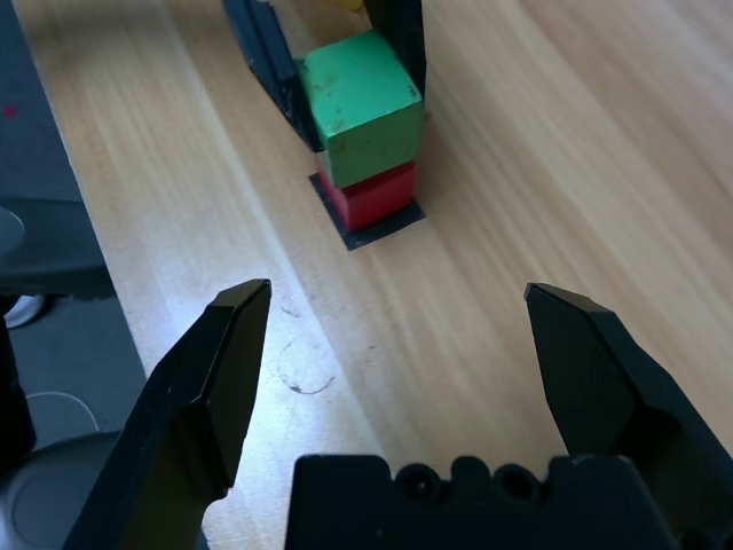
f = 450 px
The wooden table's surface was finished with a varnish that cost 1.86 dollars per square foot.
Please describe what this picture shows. The picture shows a green block stacked on a red block on a wooden surface, with black gripper jaws in the foreground and other dark parts on either side of the stack.
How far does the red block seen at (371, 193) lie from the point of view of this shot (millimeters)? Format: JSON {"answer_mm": 223}
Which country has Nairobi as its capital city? Nairobi is the capital city of Kenya.
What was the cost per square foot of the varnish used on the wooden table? The varnish cost 1.86 dollars per square foot.
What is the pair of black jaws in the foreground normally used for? They are normally used for grasping and holding objects.
